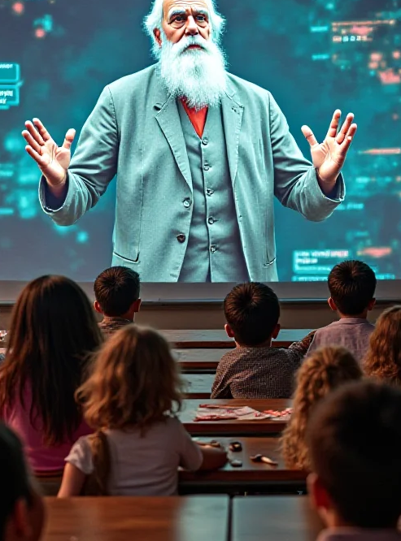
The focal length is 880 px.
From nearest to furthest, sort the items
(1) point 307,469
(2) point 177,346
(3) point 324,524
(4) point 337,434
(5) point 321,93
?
(4) point 337,434, (3) point 324,524, (1) point 307,469, (2) point 177,346, (5) point 321,93

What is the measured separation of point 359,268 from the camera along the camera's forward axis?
3696mm

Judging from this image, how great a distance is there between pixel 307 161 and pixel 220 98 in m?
0.72

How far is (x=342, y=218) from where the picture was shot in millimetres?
5909

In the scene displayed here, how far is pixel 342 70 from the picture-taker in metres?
5.84

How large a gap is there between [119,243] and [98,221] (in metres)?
0.21

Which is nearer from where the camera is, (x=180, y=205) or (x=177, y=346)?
(x=177, y=346)

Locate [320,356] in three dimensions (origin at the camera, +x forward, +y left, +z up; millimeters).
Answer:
(2221, -305, -217)

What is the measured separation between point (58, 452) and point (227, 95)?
4024mm

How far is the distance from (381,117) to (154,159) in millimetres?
1537

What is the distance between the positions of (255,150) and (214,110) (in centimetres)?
39

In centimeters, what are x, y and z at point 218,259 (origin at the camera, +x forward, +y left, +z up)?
(589, -12, 7)

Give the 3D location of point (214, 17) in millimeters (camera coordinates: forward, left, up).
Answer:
(5846, -92, 1686)

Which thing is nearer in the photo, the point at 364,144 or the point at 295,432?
the point at 295,432

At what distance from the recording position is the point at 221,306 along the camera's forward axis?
6020 mm

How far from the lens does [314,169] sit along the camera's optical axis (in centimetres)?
579

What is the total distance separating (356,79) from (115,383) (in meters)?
4.26

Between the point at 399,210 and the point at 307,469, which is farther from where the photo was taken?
the point at 399,210

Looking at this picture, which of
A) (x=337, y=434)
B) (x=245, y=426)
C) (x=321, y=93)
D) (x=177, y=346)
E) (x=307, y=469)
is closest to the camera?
(x=337, y=434)

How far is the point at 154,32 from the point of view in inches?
231

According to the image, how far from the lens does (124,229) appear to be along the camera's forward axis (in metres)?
5.95

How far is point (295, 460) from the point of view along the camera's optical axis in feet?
7.09

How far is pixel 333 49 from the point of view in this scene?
5.83m
